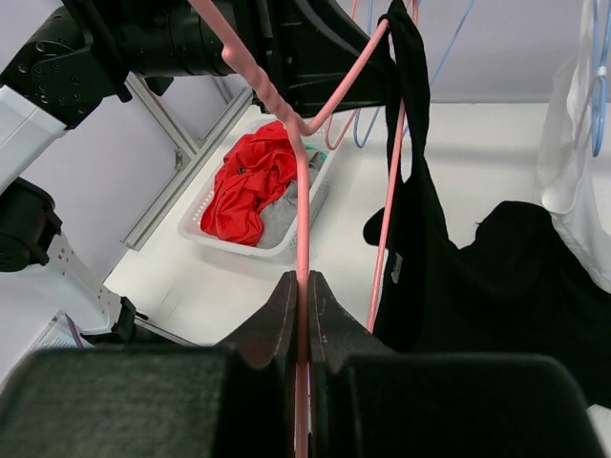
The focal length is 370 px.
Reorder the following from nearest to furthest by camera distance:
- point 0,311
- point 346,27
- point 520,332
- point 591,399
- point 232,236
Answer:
point 346,27
point 591,399
point 520,332
point 232,236
point 0,311

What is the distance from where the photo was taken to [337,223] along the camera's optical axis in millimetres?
759

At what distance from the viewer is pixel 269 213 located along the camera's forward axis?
27.69 inches

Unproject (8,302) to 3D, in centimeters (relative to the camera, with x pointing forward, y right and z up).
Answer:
(77.2, -62.5, -14.5)

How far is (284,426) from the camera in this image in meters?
0.064

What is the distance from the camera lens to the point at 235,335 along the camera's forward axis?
84 millimetres

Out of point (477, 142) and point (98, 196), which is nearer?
point (477, 142)

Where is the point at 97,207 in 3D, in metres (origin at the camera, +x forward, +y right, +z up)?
(0.886, -0.500, 0.063)

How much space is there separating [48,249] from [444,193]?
650 mm

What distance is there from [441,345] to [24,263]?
1.806 feet

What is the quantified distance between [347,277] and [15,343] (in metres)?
0.734

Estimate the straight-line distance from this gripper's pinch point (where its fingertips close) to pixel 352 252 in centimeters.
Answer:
56.2

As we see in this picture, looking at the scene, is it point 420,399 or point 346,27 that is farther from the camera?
point 346,27

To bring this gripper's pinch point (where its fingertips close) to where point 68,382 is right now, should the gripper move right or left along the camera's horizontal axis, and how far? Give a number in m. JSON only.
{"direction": "left", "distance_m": 0.019}

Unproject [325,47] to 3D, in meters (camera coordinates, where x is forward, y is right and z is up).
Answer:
(0.241, 0.012, 0.121)

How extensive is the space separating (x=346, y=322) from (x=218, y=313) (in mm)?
668

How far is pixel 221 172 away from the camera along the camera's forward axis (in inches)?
29.28

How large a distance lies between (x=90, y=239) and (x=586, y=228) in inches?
37.96

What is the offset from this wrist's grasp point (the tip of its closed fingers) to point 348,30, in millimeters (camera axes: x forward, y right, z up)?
(114, 32, 163)

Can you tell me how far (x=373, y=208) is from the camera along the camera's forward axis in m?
0.751

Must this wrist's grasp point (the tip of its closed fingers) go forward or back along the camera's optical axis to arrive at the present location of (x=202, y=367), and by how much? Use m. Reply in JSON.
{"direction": "back", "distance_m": 0.117}

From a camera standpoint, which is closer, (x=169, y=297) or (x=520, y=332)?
(x=520, y=332)

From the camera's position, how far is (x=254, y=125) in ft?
2.891

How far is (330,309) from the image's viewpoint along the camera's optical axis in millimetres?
100

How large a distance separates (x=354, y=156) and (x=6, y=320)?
0.831 metres

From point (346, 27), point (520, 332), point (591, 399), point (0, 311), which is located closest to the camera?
point (346, 27)

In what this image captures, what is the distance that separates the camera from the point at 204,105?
3.732 ft
